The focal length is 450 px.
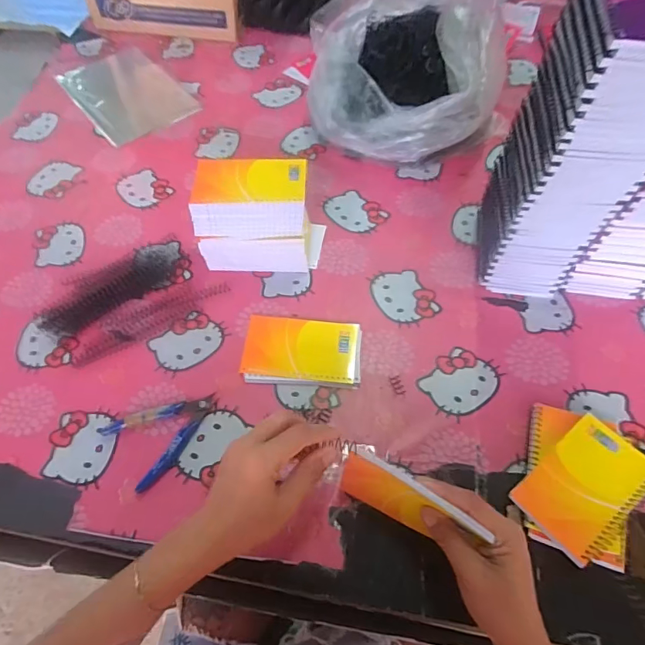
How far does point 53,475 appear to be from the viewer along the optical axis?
0.431 metres

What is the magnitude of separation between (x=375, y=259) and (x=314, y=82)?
0.302 meters

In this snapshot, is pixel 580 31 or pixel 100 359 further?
pixel 100 359

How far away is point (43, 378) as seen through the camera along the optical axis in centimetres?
49.3

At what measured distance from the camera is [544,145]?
44.6 centimetres

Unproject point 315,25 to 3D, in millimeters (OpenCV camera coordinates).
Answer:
(-12, -428, 696)

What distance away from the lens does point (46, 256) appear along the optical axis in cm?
60.5

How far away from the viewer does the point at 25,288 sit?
1.868ft

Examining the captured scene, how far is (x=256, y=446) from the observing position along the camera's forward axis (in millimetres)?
337

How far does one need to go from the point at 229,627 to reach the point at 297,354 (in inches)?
13.02

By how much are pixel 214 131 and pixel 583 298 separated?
0.610 m

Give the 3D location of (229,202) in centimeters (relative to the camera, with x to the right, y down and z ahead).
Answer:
(-10.6, -13.2, 51.2)

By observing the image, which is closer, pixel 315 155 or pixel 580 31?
pixel 580 31

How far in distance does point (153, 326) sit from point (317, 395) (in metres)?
0.223

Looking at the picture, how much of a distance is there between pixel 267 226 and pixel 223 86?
1.480 ft

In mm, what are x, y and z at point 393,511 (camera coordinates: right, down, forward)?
(67, 179, 408)

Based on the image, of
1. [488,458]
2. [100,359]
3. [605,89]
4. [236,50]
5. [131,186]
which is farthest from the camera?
[236,50]

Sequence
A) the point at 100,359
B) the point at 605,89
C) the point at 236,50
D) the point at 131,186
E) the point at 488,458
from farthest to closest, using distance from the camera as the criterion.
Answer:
the point at 236,50
the point at 131,186
the point at 100,359
the point at 488,458
the point at 605,89

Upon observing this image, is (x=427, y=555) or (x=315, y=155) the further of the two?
(x=315, y=155)

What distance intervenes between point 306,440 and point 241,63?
816mm

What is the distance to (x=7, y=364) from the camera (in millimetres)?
501

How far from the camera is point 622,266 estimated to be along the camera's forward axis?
543 millimetres

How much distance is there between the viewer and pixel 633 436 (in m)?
0.471
